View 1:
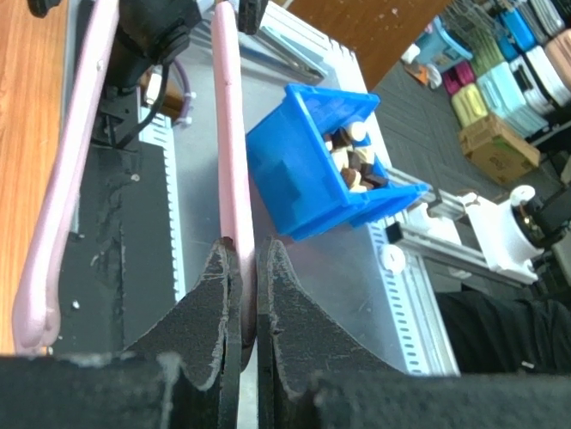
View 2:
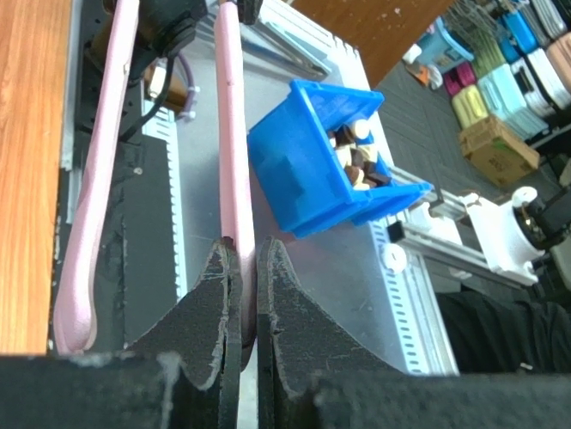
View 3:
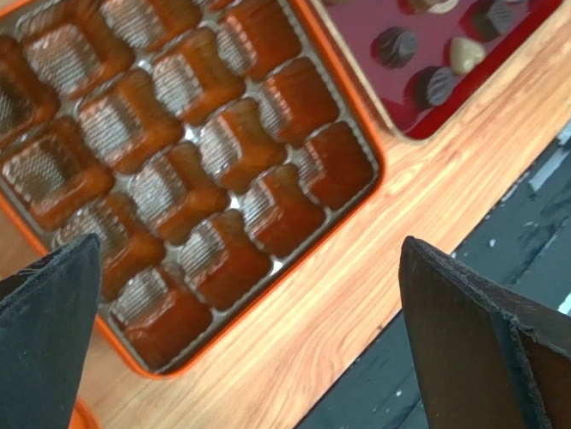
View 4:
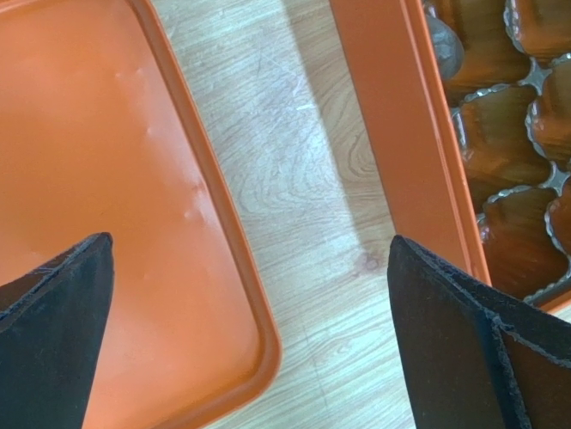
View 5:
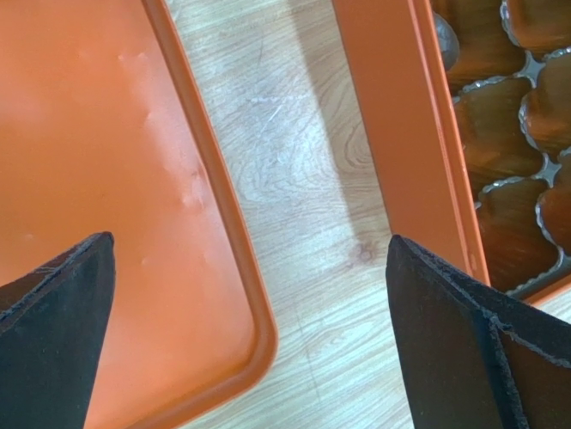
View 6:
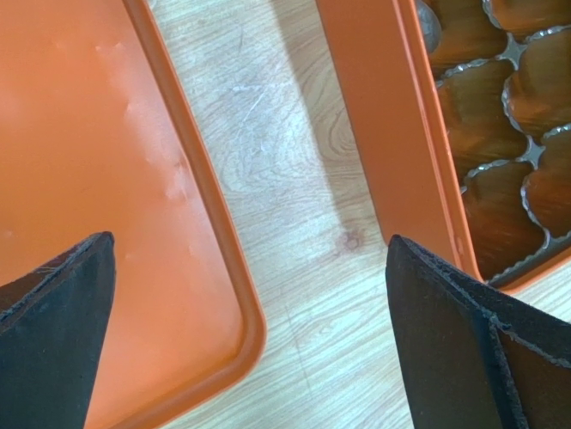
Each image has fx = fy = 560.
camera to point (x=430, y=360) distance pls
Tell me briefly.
115 mm, roughly.
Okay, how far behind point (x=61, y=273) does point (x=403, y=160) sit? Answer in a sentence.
The gap is 115 mm.
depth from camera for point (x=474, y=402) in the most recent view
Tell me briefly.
Looks like 93 mm.
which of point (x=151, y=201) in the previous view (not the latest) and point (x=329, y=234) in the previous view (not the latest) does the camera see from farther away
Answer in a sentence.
Point (x=329, y=234) in the previous view (not the latest) is further away.
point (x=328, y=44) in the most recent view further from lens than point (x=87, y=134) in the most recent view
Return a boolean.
True
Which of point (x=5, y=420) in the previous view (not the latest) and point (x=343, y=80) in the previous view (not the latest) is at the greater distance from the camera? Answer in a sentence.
Point (x=343, y=80) in the previous view (not the latest) is farther.
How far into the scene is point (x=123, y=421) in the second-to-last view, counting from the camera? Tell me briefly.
Around 234 mm.
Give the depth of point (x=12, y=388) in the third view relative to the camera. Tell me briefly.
Estimated at 92 mm.
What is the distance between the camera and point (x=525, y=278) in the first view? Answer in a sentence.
It's 1064 mm away.
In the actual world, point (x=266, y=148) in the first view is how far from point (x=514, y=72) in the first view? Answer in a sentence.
That's roughly 3680 mm.
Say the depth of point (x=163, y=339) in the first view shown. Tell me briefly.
Around 81 mm.
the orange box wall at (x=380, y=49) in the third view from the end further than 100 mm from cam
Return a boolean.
True
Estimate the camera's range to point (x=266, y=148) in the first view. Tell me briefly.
665 mm or so.
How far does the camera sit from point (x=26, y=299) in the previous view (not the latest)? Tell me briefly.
Roughly 95 mm.
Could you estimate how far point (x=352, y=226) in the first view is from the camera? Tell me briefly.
Somewhere near 785 mm.
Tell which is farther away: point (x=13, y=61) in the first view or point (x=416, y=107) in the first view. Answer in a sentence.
My answer is point (x=416, y=107) in the first view.
